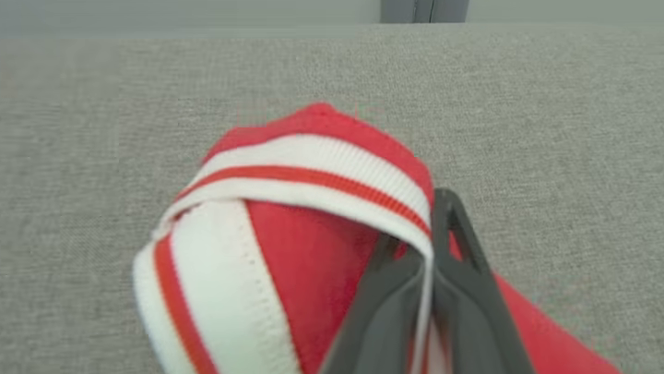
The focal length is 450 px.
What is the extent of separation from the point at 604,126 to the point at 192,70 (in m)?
0.20

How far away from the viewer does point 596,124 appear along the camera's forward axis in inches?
7.60

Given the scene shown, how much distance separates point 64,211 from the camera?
17.6 cm

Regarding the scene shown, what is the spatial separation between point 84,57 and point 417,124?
162mm

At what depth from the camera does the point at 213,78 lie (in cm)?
22.1

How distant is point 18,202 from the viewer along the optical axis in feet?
0.59

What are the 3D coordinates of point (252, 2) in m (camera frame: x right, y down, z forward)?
(-0.089, -0.212, 0.532)

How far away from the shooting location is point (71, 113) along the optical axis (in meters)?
0.21

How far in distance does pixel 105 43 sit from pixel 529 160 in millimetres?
211

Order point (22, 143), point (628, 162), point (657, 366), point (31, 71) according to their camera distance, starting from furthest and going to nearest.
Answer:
point (31, 71), point (22, 143), point (628, 162), point (657, 366)

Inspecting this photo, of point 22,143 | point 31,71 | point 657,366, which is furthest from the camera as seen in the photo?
point 31,71

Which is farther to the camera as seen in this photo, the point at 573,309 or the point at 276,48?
the point at 276,48

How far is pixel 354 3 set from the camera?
0.53m

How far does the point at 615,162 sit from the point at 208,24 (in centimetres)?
49.5

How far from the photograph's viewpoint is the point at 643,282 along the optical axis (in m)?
0.15

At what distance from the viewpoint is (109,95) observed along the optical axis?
0.705ft

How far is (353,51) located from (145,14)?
1.313ft

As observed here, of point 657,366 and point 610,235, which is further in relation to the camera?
point 610,235

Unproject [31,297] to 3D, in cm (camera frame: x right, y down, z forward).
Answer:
(-9.4, 3.5, 15.8)

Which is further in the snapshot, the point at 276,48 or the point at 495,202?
the point at 276,48

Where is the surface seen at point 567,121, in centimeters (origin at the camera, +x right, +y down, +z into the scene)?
(11.0, -3.1, 19.5)

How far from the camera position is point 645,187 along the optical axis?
0.556ft

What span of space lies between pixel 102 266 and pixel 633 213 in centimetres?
19.5
